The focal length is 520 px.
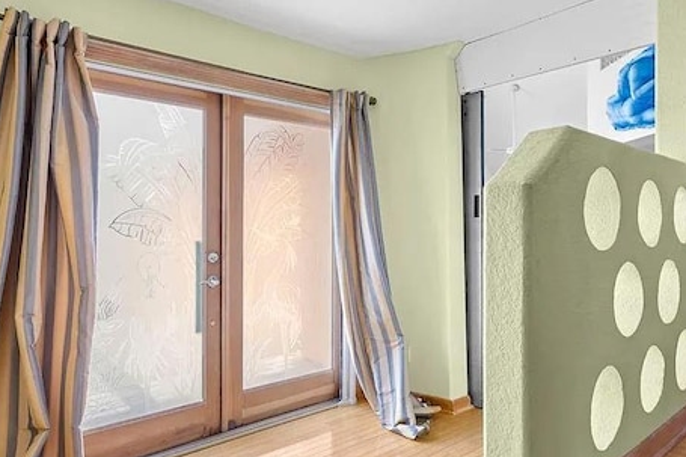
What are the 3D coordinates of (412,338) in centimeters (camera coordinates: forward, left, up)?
(364, -49, -77)

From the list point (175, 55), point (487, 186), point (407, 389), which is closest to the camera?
point (487, 186)

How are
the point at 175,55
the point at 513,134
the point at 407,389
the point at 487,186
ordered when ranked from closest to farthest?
the point at 487,186, the point at 175,55, the point at 407,389, the point at 513,134

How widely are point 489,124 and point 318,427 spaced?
2.85 m

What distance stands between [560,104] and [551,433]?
204 inches

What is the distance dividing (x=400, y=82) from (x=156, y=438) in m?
2.68

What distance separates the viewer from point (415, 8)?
280 cm

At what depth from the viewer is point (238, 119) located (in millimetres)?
3096

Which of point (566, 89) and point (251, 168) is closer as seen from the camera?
point (251, 168)

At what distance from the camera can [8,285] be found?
7.07 feet

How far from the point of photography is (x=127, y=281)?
271 cm

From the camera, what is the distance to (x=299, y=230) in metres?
3.43

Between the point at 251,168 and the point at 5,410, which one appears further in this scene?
the point at 251,168

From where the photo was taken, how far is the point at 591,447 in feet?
4.65

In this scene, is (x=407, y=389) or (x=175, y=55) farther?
(x=407, y=389)

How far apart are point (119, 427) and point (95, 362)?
36cm

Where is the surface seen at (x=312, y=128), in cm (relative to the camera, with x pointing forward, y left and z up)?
(350, 20, 68)

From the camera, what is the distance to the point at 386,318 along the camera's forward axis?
335 centimetres

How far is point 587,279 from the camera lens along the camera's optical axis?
1.38 m

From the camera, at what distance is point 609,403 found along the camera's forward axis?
5.00ft

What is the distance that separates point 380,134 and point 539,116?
2.92m

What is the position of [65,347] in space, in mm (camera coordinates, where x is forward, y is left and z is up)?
(2224, 1169, -501)

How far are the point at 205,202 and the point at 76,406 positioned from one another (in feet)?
4.05
